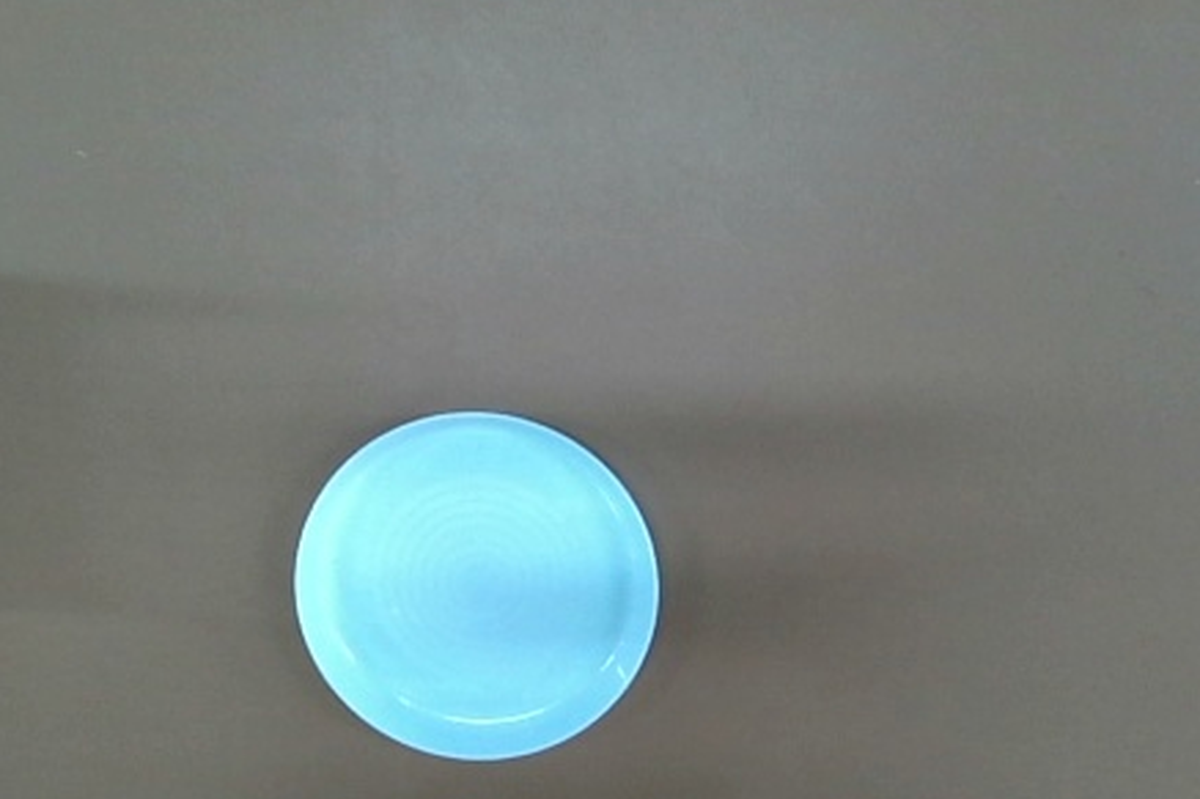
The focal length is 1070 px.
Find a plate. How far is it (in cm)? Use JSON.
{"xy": [476, 561], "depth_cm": 55.0}
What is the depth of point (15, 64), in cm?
50.3
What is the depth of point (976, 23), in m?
0.487
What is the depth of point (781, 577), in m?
0.553
